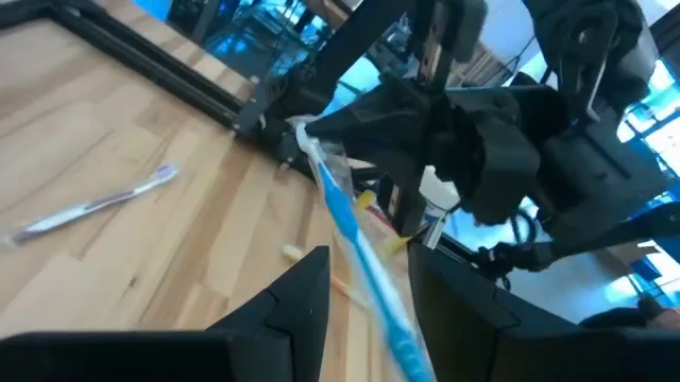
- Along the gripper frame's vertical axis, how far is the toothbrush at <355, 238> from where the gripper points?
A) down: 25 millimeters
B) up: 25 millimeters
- A) down: 25 millimeters
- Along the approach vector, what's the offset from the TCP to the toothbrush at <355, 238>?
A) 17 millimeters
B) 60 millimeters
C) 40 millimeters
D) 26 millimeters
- B) 60 millimeters
